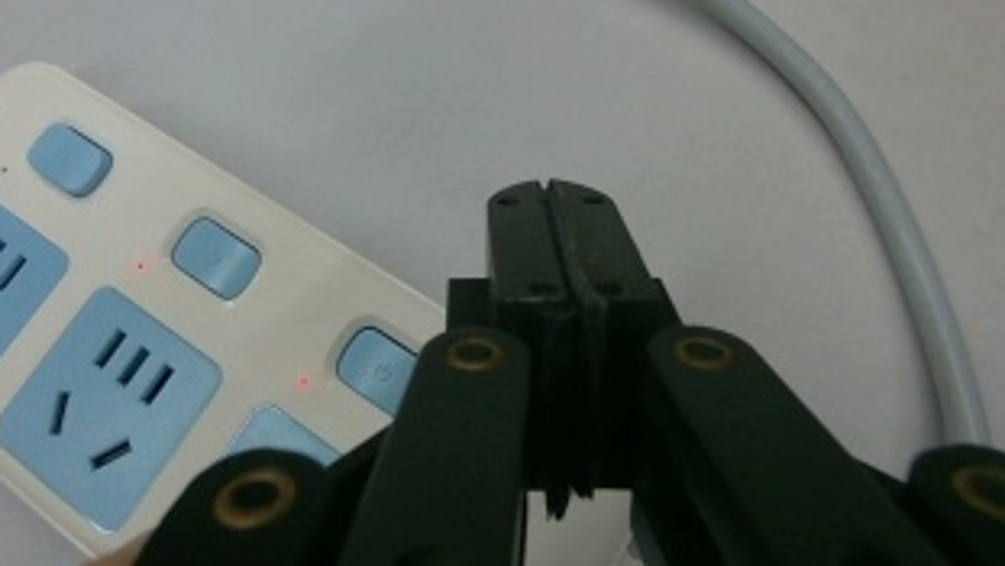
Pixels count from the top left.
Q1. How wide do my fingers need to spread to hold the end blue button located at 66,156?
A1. about 0.5 in

